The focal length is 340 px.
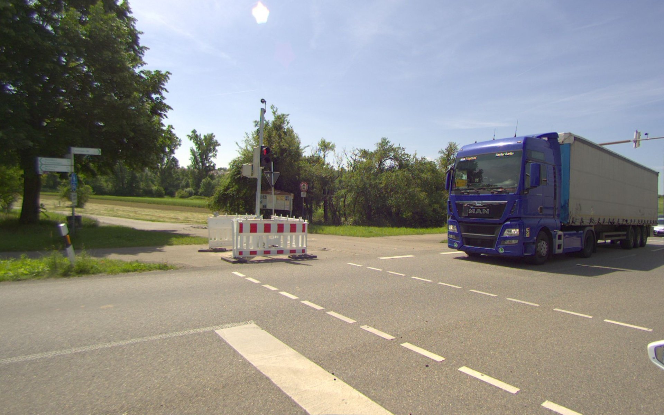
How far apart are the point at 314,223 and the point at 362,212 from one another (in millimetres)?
6254

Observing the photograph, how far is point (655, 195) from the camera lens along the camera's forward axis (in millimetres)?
19622

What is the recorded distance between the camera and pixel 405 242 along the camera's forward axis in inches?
575

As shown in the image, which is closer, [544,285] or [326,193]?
[544,285]

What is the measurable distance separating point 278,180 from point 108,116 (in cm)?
1050

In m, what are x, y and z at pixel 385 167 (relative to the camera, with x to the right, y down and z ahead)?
(4.08, -3.28, 27.47)

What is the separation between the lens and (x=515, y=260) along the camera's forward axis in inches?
418

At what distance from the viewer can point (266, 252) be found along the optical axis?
9.64 meters

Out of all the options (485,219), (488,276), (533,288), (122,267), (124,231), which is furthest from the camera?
(124,231)

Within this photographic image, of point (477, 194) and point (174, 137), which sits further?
point (174, 137)

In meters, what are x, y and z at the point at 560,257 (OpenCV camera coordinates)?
(7.70, 1.55, 11.62)

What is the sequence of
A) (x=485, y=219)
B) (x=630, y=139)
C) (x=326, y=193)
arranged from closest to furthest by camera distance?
(x=485, y=219) < (x=630, y=139) < (x=326, y=193)

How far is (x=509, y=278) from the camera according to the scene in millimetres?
7582

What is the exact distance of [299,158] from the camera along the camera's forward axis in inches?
991

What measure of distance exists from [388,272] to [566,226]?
9.11m

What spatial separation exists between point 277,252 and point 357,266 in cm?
252

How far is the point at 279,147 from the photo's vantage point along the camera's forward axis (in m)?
21.5

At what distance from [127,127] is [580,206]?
1835 cm

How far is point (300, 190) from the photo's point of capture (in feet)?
69.5

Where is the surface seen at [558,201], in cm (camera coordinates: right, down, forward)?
(714, -27, 1086)

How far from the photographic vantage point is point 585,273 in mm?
8776

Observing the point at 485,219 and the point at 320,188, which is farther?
the point at 320,188

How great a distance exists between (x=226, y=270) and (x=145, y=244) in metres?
5.38
